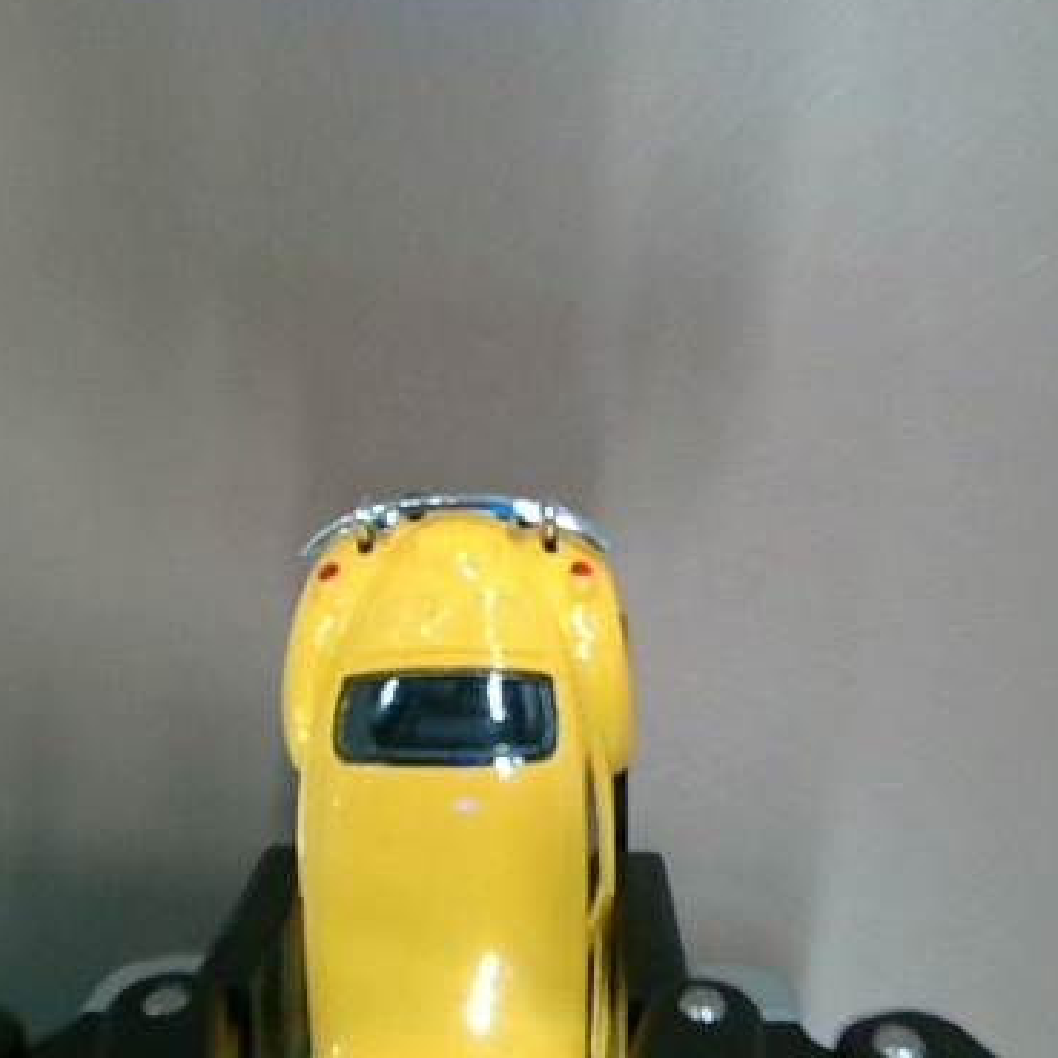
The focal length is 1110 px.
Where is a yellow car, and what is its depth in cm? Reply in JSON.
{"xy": [457, 692], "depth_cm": 13.1}
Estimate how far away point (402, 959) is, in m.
0.129
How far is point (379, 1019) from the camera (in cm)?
13.0
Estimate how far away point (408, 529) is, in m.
0.145
